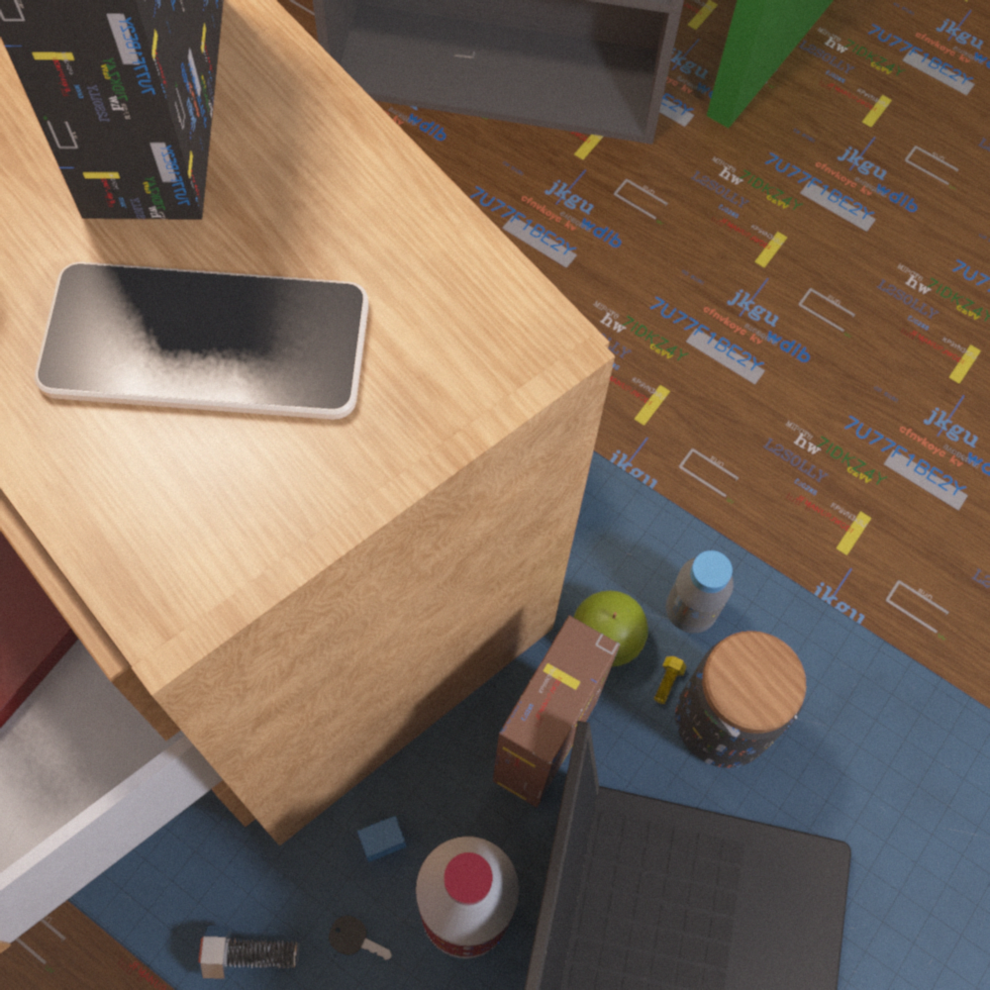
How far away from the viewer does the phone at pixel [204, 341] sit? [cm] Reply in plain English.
Estimated at 63.0 centimeters.
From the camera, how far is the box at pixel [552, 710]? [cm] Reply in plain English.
85.8 centimeters, roughly.
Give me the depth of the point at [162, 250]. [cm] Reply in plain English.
It's roughly 66.0 centimeters from the lens.
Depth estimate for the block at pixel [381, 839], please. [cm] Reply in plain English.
I'd say 95.8 centimeters.
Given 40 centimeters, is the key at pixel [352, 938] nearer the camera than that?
no
